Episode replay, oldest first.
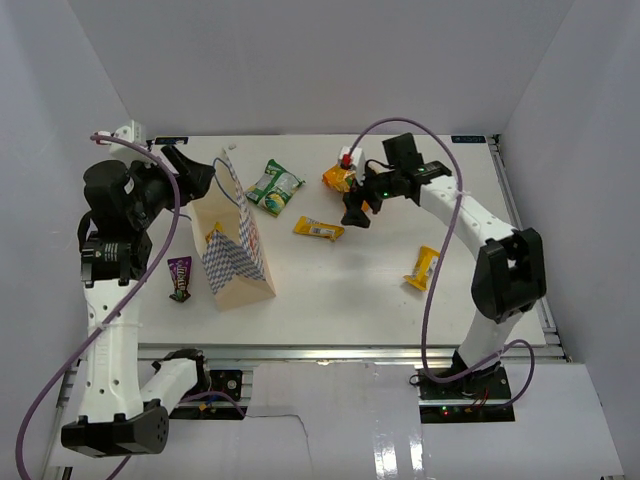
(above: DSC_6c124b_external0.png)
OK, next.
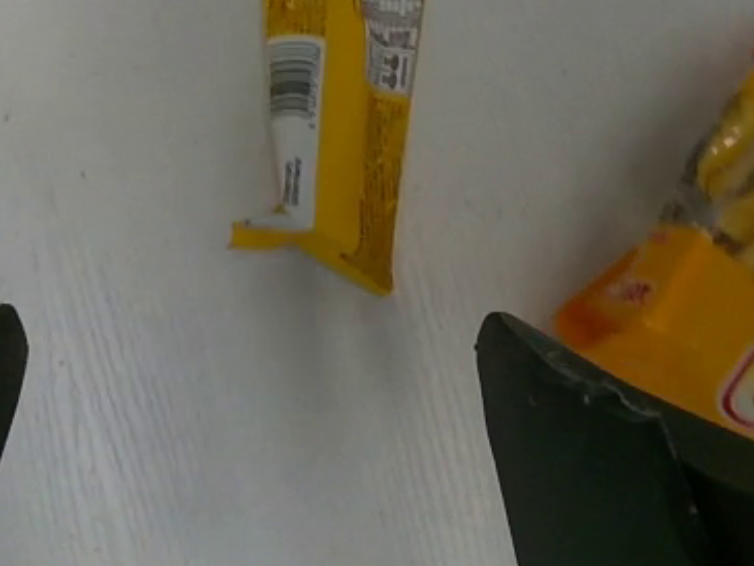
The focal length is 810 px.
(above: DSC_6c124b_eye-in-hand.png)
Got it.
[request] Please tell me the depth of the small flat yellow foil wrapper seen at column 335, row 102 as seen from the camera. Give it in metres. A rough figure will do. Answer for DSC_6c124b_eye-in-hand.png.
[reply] 0.28
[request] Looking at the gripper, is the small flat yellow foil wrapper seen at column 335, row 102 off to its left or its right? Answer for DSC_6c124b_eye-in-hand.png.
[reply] right
